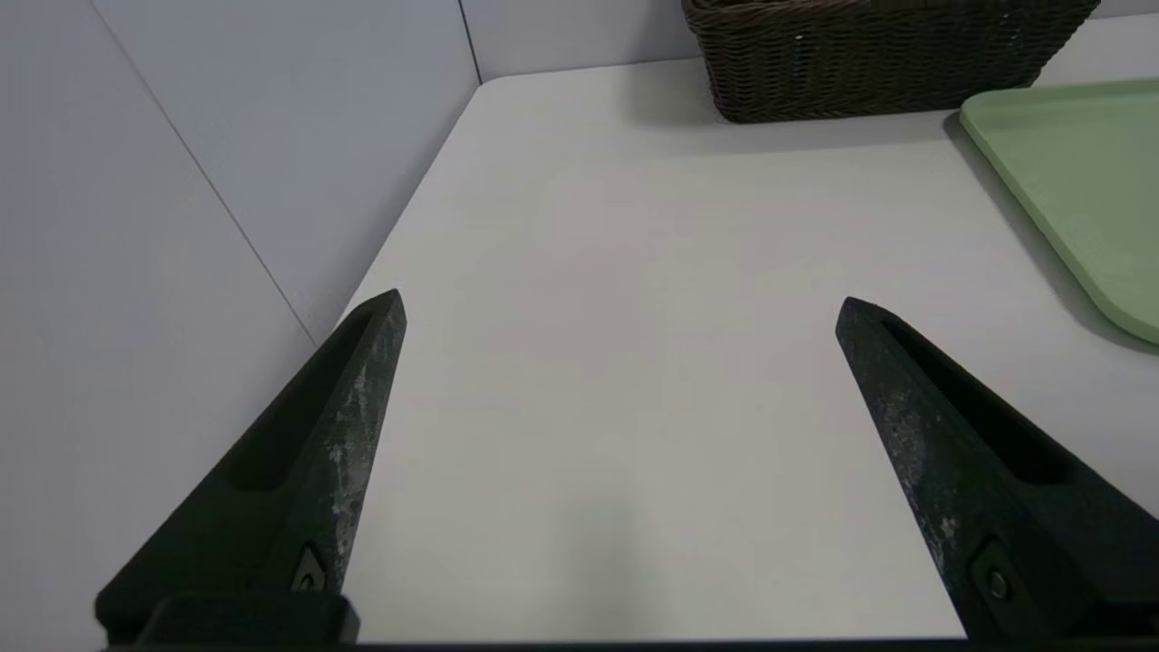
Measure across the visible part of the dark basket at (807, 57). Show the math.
True span ≈ 24.2 cm
Opposite edges: (705, 61), (1047, 61)
Span in pixels = 1047 - 705 = 342 px
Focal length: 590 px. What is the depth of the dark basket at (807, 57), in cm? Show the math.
Depth = focal length * true span / span in pixels = 590 * 24.2 / 342 = 41.7 cm
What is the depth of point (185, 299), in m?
0.280
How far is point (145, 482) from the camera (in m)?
0.258
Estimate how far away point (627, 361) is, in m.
0.316
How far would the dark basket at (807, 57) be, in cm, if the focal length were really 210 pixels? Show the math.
Depth = focal length * true span / span in pixels = 210 * 24.2 / 342 = 14.9 cm
